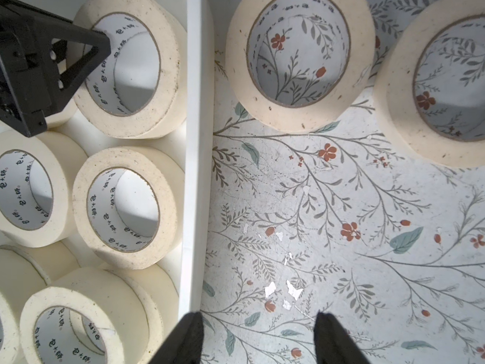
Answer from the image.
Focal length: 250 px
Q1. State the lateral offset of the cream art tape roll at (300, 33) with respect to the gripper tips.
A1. The left/right displacement of the cream art tape roll at (300, 33) relative to the tool tip is 0.032 m to the right.

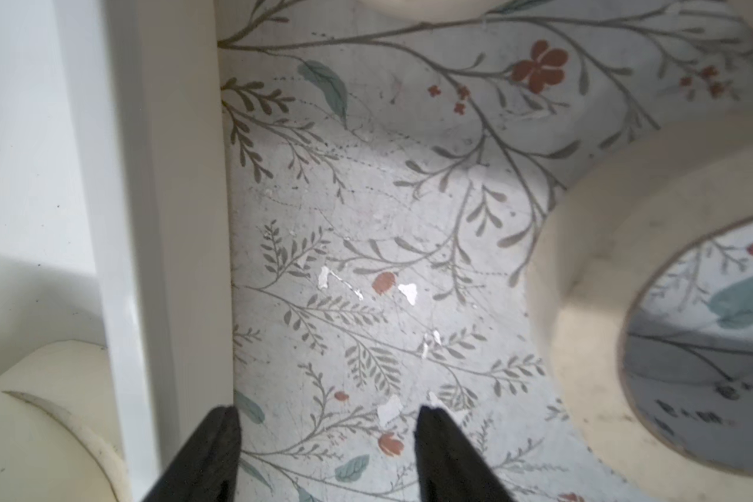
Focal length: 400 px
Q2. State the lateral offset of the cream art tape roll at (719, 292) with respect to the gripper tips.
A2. The left/right displacement of the cream art tape roll at (719, 292) relative to the tool tip is 0.136 m to the right.

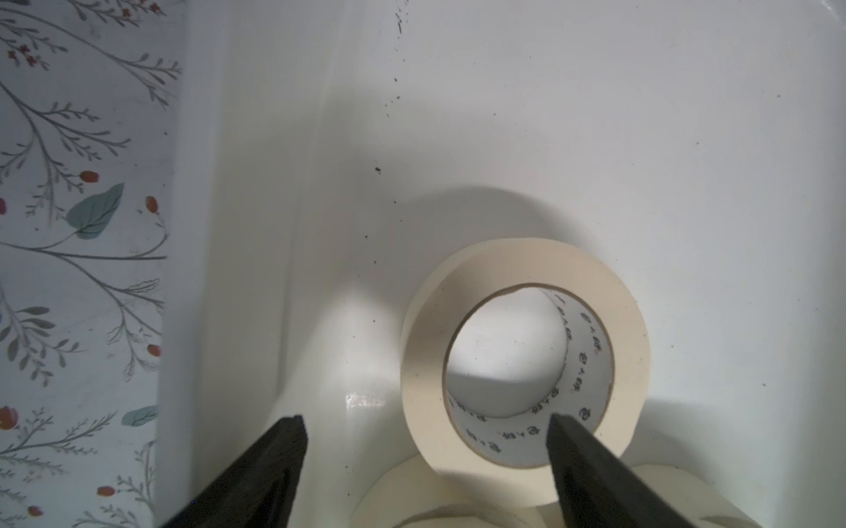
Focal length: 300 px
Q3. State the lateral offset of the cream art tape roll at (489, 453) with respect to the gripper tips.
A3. The left/right displacement of the cream art tape roll at (489, 453) relative to the tool tip is 0.032 m to the right.

